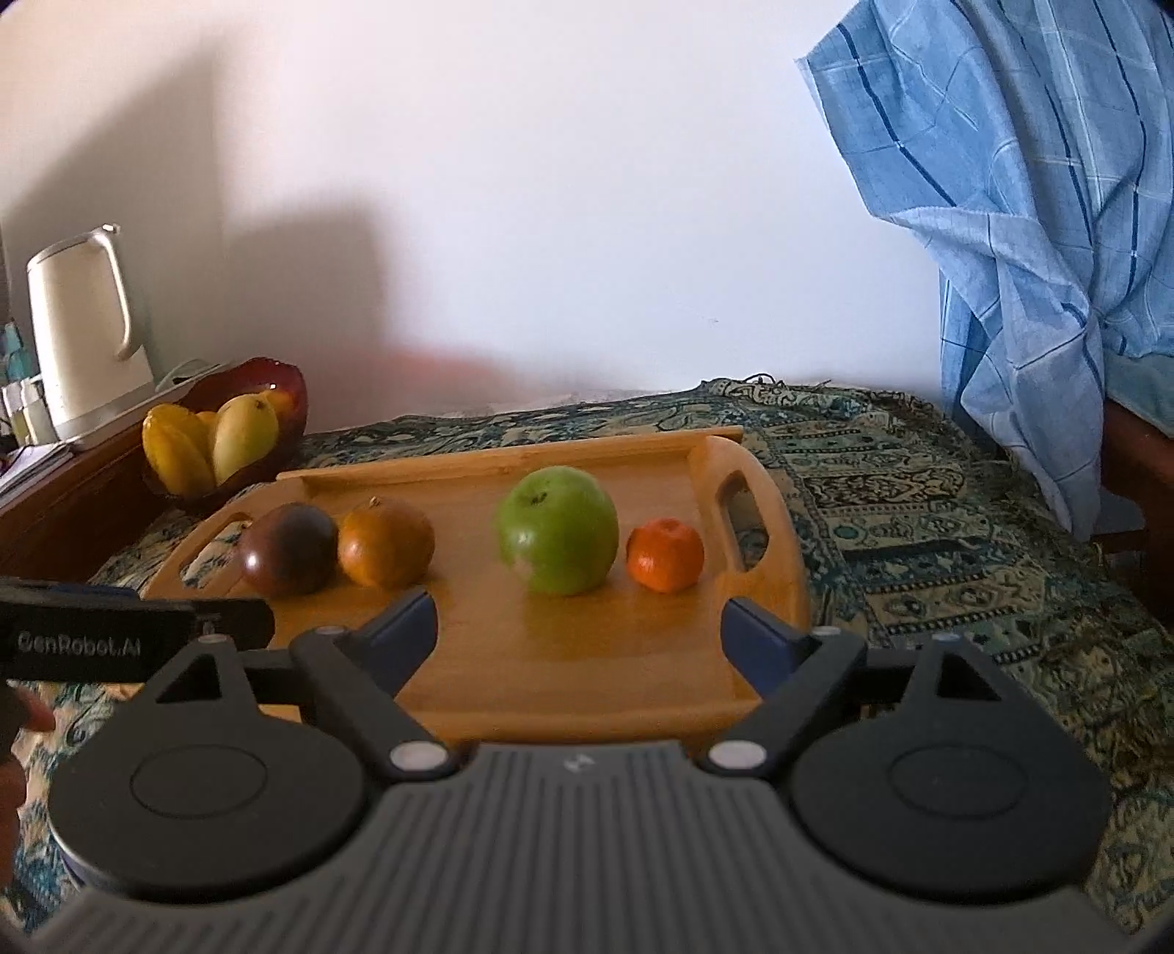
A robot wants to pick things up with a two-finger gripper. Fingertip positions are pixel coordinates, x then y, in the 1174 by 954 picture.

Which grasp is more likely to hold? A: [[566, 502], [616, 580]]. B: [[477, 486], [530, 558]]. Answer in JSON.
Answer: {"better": "A", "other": "finger_hits_object"}

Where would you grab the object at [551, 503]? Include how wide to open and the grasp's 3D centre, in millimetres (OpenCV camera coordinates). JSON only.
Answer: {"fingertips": [[486, 547], [628, 530]], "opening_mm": 69, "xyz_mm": [-11, 34, 260]}

